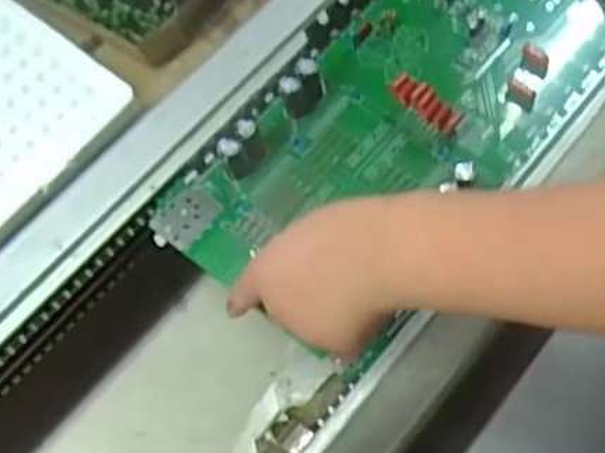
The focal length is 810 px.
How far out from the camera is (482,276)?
1.213 ft

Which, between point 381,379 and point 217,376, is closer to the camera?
point 381,379

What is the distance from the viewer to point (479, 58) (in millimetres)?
575

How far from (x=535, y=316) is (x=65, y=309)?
1.072ft

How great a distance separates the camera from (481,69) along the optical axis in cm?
57.2

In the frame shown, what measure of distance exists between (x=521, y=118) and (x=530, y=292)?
0.741 ft

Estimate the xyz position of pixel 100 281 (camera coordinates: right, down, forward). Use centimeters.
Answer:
(-13.4, 3.8, 56.8)

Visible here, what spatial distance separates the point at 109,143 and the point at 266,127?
106 mm

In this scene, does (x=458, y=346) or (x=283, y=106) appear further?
(x=283, y=106)

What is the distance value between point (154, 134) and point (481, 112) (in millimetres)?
224

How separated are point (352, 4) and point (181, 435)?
33.9 cm

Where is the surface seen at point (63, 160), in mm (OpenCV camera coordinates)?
(-160, -45, 580)

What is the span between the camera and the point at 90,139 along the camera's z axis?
58.5 centimetres

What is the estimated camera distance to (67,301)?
21.79 inches

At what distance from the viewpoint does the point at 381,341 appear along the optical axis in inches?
19.81

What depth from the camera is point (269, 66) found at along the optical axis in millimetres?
584

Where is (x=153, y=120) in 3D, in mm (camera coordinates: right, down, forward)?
(-99, -71, 569)

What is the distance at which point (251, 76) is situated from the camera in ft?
1.908

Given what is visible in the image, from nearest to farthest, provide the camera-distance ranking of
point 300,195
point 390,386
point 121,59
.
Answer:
point 390,386 → point 300,195 → point 121,59

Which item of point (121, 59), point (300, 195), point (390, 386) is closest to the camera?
point (390, 386)

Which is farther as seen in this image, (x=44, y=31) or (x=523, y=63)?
(x=44, y=31)

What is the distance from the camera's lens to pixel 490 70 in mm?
569

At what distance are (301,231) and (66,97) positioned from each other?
25.0 cm
